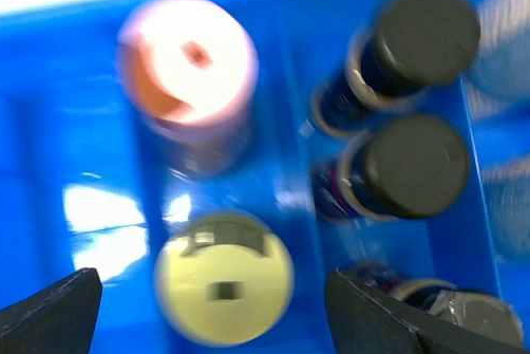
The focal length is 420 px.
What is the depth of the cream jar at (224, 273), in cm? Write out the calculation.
Real size: about 4.7 cm
Edge pixels: (224, 212), (224, 346)
Size in the image = 346 - 212 = 134 px
Distance from the camera = focal length * real size / size in the image = 420 * 4.7 / 134 = 14.7 cm
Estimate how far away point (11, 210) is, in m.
0.23
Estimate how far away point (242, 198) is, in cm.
25.6
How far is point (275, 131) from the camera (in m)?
0.26
